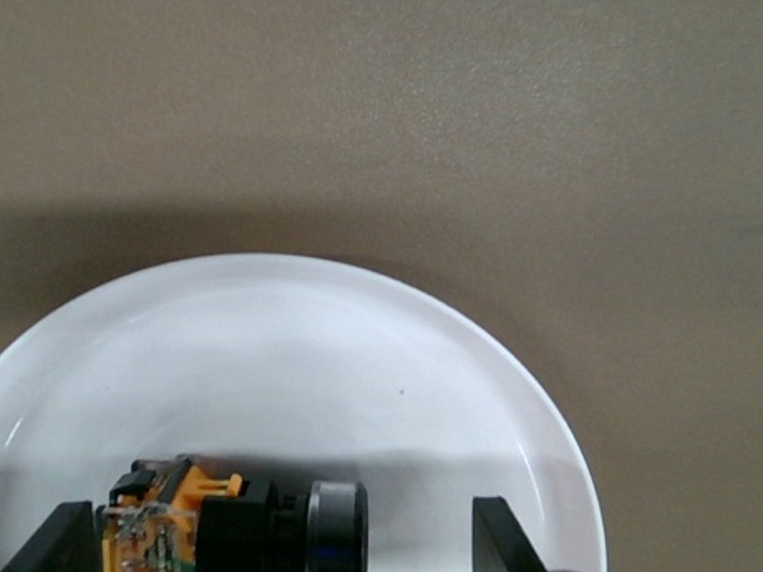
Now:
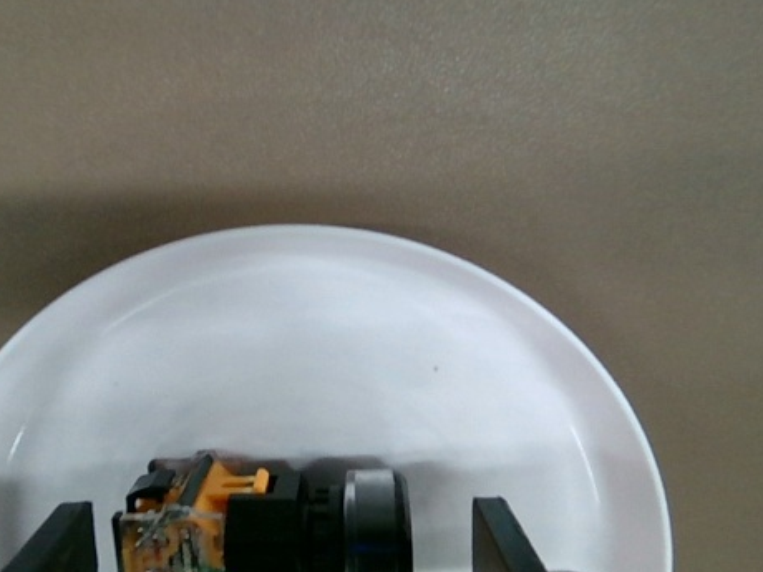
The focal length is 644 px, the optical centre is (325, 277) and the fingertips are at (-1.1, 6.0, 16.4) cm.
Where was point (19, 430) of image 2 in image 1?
[14, 424]
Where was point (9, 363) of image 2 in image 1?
[10, 364]
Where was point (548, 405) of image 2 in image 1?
[502, 432]
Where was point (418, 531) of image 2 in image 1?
[374, 540]
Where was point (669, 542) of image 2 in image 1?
[602, 562]
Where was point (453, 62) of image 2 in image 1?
[432, 115]
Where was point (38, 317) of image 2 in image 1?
[40, 324]
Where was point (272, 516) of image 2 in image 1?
[242, 517]
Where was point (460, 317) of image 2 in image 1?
[426, 347]
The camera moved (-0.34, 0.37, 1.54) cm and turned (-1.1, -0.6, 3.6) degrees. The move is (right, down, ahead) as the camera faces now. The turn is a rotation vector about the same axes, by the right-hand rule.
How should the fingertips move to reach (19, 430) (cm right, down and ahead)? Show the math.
Same point in image 1: (14, 424)
Lens distortion: small
Corrected for the turn = (14, 424) rotated by (1.1, 0.6, -3.6) degrees = (33, 429)
Parallax in x = 33 - 19 = 14 px
Pixels from centre = 33 - 325 = -292 px
Depth = (focal length * move right - pixels from centre * move ahead) / parallax = (644 * (-0.34) - (-292) * 1.54) / 14 = (-218.96 - (-449.68)) / 14 = 230.72 / 14 = 16.5 cm
Right of the camera = (x - centre x) * depth / focal length = (19 - 325) * 16.5 / 644 = -7.8 cm
Down from the camera = (y - centre y) * depth / focal length = (430 - 277) * 16.5 / 644 = 3.9 cm
From the fingertips = (right, down, depth) - fingertips = (-7.8, 3.9, 16.5) - (-1.1, 6.0, 16.4) = (-6.7, -2.1, 0.1) cm
Would closing now pinch that exact spot? no
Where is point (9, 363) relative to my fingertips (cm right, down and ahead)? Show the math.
Same point in image 1: (10, 364)
Lens distortion: small
Corrected for the turn = (10, 364) rotated by (1.1, 0.6, -3.6) degrees = (25, 370)
Parallax in x = 25 - 9 = 16 px
Pixels from centre = 25 - 325 = -300 px
Depth = (focal length * move right - pixels from centre * move ahead) / parallax = (644 * (-0.34) - (-300) * 1.54) / 16 = (-218.96 - (-462)) / 16 = 243.04 / 16 = 15.2 cm
Right of the camera = (x - centre x) * depth / focal length = (9 - 325) * 15.2 / 644 = -7.5 cm
Down from the camera = (y - centre y) * depth / focal length = (363 - 277) * 15.2 / 644 = 2.0 cm
From the fingertips = (right, down, depth) - fingertips = (-7.5, 2.0, 15.2) - (-1.1, 6.0, 16.4) = (-6.4, -4.0, -1.2) cm
Would closing now pinch that exact spot? no
